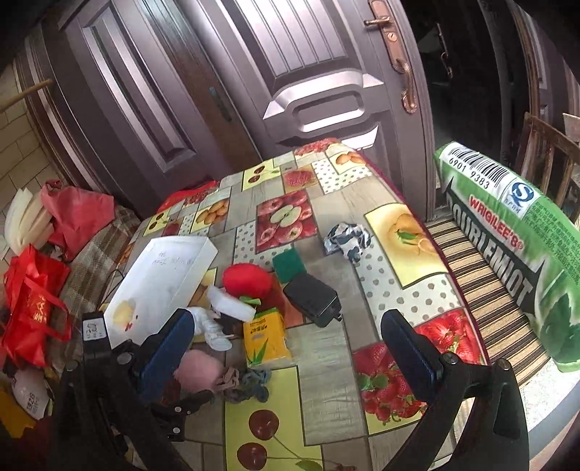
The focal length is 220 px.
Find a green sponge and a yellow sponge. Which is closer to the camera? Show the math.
Green sponge: at (288, 266), depth: about 32.6 cm
Yellow sponge: at (266, 339), depth: about 25.6 cm
Compare the depths: 25.6 < 32.6
Answer: yellow sponge
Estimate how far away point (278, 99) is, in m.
0.74
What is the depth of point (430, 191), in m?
1.01
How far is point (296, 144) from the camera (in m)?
0.88
